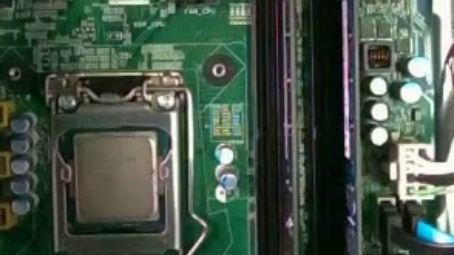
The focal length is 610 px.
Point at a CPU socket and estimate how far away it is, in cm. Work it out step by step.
Position in the image: (118, 124)
Endpoints: (53, 177), (189, 169)
Apparent size = sqrt((189 - 53)^2 + (177 - 169)^2) = 136 px
Real size: about 4.8 cm
Distance = focal length * real size / apparent size = 610 * 4.8 / 136 = 21.5 cm
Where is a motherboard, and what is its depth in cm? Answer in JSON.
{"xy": [87, 147], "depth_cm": 21.9}
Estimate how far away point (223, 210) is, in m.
0.227
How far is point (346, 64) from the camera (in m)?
0.211
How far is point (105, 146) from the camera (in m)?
0.220
